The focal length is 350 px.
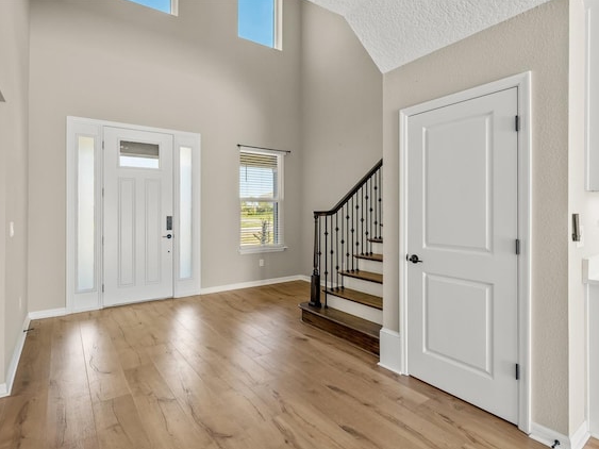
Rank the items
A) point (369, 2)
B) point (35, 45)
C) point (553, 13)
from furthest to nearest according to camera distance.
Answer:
point (35, 45) → point (369, 2) → point (553, 13)

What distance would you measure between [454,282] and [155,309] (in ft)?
12.1

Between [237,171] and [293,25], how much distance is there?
116 inches

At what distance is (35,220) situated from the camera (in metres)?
4.12

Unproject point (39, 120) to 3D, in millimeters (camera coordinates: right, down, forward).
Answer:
(-3086, -1233, 4120)

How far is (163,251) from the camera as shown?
4951 mm

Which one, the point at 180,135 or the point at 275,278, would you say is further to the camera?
the point at 275,278

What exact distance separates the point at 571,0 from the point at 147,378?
356 cm

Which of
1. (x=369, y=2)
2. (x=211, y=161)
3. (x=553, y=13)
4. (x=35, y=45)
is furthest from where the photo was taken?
(x=211, y=161)

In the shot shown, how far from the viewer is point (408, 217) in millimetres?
2690

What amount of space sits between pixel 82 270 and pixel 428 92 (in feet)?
14.5

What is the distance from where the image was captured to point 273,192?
20.3ft

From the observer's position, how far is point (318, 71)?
601 cm

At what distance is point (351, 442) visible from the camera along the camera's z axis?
1.93 meters

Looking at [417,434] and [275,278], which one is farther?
[275,278]

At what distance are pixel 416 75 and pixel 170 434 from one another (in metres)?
2.88

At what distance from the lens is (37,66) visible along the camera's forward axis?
13.5 feet

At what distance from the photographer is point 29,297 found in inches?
161

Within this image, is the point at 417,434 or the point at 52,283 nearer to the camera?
the point at 417,434

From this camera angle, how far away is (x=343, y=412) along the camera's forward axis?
2213mm

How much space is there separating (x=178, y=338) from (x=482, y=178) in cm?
303

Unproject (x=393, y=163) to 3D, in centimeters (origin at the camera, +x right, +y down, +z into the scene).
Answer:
(75, -49, 281)

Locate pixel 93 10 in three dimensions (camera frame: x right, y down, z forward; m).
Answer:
(-2.65, -2.75, 4.45)
